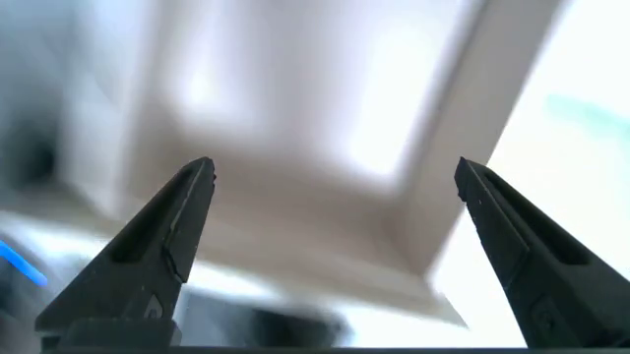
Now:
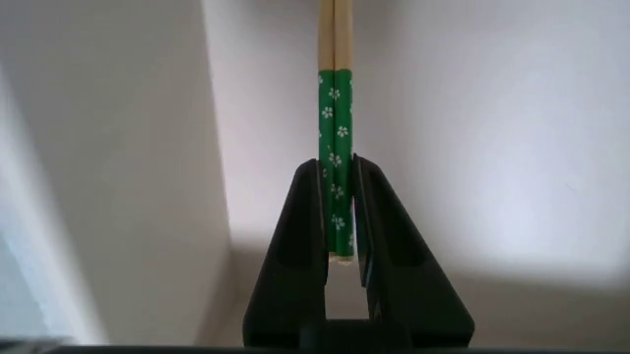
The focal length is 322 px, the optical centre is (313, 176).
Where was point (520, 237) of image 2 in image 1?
[349, 162]
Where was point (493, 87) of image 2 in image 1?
[344, 72]
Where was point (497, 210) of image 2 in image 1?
[339, 143]
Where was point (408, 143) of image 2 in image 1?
[299, 92]
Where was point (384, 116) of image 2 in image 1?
[290, 72]
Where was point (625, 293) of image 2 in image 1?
[395, 206]
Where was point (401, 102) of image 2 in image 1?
[299, 67]
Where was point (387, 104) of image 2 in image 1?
[292, 66]
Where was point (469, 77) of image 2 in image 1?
[334, 64]
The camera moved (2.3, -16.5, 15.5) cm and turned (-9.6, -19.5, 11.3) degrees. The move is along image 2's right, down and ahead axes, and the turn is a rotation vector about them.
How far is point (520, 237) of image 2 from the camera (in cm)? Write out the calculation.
Match in image 1: (349, 162)
Lens distortion: small
Without the rotation = (349, 162) rotated by (9.6, 19.5, -11.3) degrees = (461, 83)
Shift in y = 83 - 237 = -154 px
Pixels from centre = 83 - 176 = -93 px
Depth = (focal length * move down - pixels from centre * move ahead) / shift = (322 * (-16.5) - (-93) * 15.5) / (-154) = (-5313 - (-1441.5)) / (-154) = -3871.5 / (-154) = 25.1 cm
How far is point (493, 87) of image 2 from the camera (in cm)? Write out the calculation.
Match in image 1: (344, 72)
Lens distortion: small
Without the rotation = (344, 72) rotated by (9.6, 19.5, -11.3) degrees = (438, -21)
Shift in y = -21 - 87 = -108 px
Pixels from centre = -21 - 176 = -197 px
Depth = (focal length * move down - pixels from centre * move ahead) / shift = (322 * (-16.5) - (-197) * 15.5) / (-108) = (-5313 - (-3053.5)) / (-108) = -2259.5 / (-108) = 20.9 cm
